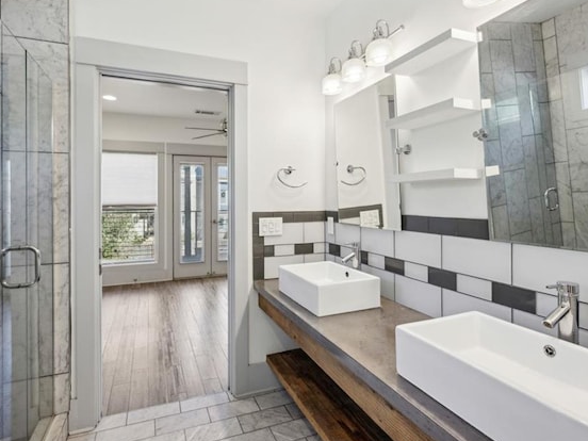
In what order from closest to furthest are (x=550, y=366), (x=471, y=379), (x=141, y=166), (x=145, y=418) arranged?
(x=471, y=379) < (x=550, y=366) < (x=145, y=418) < (x=141, y=166)

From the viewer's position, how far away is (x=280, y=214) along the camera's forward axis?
7.86 feet

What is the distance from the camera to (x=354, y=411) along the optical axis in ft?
5.58

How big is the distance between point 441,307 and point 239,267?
126 centimetres

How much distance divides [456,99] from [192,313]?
365cm

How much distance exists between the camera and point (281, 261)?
2399 mm

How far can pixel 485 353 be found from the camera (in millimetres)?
1153

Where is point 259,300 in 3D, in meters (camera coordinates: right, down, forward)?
(-0.22, 0.51, 2.26)

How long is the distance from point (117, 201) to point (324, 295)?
4808 millimetres

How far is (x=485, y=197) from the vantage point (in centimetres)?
132

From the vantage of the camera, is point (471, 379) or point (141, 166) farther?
point (141, 166)

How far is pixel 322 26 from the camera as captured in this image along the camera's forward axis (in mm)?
2507

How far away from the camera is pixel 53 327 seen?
1930mm

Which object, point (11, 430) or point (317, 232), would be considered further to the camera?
point (317, 232)

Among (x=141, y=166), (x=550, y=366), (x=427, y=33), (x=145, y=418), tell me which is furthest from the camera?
(x=141, y=166)

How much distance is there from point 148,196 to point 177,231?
698 millimetres

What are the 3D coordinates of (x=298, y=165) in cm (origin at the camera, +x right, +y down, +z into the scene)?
(4, -38, 245)

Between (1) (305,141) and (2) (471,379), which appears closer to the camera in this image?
(2) (471,379)

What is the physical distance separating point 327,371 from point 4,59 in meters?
1.98

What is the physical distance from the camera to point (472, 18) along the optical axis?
1.35 meters

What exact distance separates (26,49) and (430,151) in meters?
2.09

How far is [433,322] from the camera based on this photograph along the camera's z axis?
1162mm

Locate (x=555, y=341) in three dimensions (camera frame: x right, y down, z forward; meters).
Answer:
(0.74, 0.34, 0.96)
